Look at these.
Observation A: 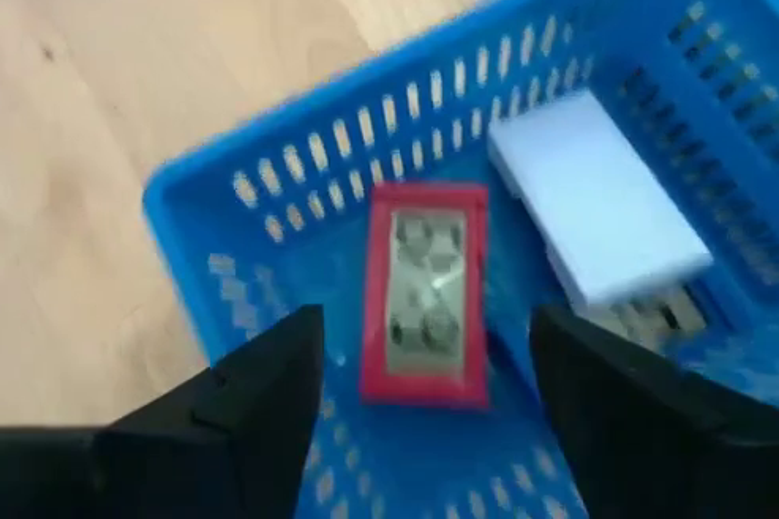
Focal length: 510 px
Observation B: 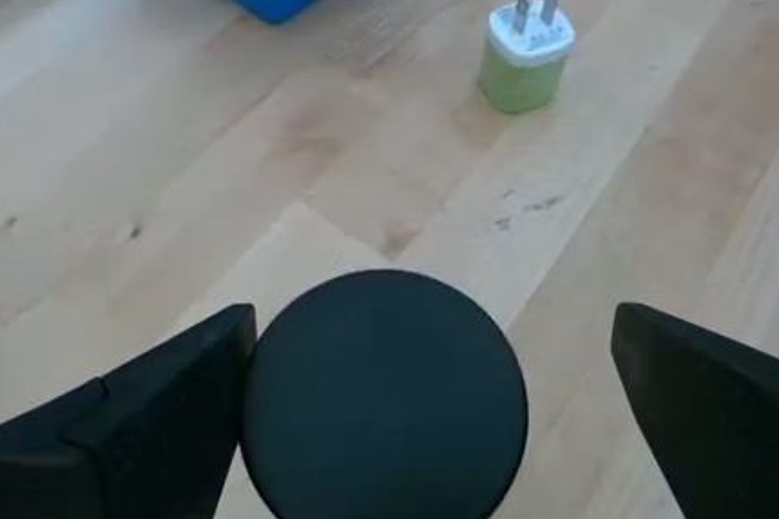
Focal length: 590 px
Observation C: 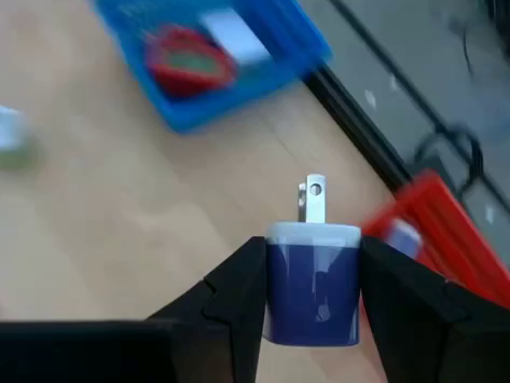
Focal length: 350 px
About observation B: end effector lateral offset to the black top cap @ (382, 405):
Left 0.9cm
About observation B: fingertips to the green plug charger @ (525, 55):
Right 4.6cm, up 3.8cm and forward 13.5cm
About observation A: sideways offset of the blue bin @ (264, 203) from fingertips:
Left 4.0cm
